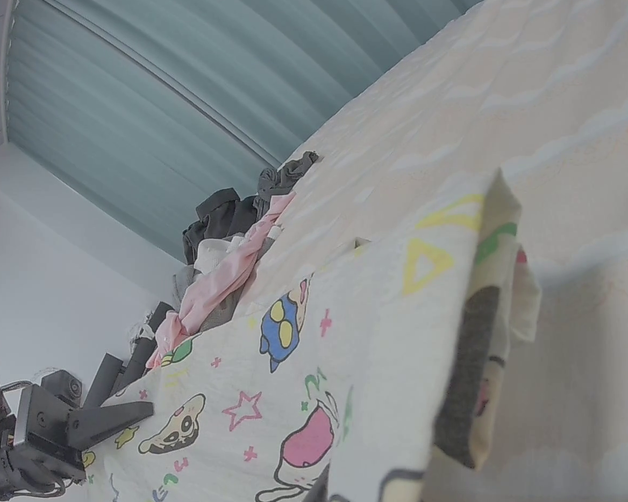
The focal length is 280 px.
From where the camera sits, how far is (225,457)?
0.10m

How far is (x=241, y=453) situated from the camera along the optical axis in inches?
3.83

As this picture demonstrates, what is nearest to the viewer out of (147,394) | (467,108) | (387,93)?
(147,394)

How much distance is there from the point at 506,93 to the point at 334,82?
50.82 inches

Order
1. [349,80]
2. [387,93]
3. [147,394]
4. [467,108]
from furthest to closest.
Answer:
[349,80] > [387,93] > [467,108] > [147,394]

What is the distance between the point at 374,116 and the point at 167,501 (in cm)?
59.6

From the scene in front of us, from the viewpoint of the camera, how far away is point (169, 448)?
0.381 ft

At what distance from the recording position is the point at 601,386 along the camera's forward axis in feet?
0.16

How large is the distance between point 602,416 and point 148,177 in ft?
8.00

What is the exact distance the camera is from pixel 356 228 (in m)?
0.25

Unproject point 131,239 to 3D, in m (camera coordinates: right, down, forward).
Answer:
(-1.674, -0.170, 2.388)

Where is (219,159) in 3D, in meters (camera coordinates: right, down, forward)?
(-0.601, -0.590, 1.755)

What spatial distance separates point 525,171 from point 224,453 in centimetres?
20.4

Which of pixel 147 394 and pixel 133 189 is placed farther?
pixel 133 189

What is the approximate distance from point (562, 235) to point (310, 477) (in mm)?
131

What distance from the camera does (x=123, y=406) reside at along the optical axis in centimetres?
16.3

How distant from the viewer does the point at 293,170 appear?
0.69m

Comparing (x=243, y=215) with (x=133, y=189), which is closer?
(x=243, y=215)

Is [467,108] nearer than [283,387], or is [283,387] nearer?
[283,387]

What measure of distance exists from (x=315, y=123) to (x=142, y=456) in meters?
1.55

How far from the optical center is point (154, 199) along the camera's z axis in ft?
7.03

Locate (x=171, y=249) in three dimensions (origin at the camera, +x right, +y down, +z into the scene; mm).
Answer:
(-1352, -50, 2568)

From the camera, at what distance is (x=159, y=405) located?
0.524 feet
